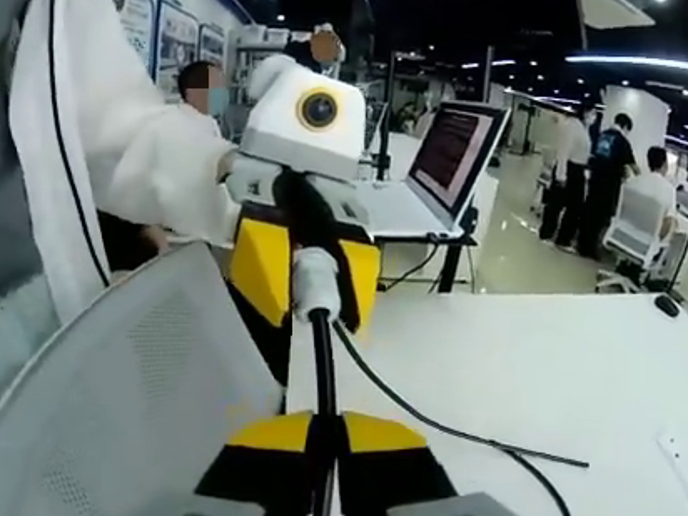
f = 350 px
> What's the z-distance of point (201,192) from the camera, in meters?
0.277 m
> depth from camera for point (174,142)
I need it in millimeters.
275 mm
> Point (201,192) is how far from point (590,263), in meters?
3.625 m
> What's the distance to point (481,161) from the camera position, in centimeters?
56.3 cm
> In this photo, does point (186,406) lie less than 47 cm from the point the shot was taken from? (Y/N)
Y
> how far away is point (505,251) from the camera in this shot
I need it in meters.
2.894 m
